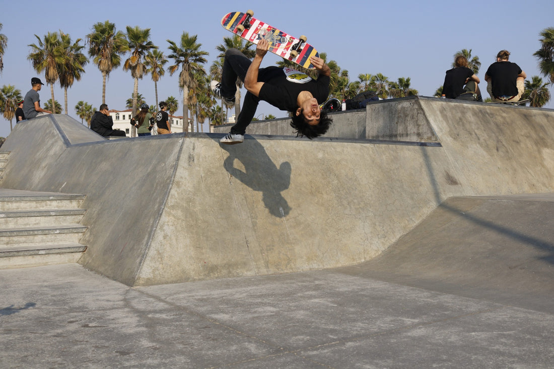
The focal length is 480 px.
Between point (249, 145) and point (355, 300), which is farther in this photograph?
point (249, 145)

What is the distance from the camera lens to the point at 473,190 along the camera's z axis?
848 cm

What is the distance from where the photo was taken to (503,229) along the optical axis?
20.5 feet

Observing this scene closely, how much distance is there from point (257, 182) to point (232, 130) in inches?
33.8

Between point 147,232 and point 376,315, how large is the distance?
2.78m

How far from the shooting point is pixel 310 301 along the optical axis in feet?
14.4

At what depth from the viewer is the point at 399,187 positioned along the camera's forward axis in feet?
24.8

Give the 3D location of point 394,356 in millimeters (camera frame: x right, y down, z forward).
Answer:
(721, 1056, 2953)

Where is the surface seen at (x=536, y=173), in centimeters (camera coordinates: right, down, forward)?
(523, -22, 972)

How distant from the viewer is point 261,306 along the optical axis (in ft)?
13.8

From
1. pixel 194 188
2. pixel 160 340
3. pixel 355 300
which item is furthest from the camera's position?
pixel 194 188

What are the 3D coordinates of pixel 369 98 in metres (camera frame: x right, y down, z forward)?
(2.70, -2.52, 14.08)

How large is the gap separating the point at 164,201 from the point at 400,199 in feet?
12.0

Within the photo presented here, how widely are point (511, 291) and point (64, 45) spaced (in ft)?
190

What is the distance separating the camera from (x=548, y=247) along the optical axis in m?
5.55

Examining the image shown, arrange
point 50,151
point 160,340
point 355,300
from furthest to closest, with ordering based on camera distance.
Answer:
point 50,151 → point 355,300 → point 160,340

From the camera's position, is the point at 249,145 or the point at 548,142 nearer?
the point at 249,145

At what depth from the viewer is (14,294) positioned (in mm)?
4570

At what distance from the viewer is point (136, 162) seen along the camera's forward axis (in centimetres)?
682

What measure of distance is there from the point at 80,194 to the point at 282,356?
18.2ft

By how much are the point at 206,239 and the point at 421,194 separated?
12.4 feet

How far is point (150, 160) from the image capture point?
6.51 meters

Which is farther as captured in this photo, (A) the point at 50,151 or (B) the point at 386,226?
(A) the point at 50,151
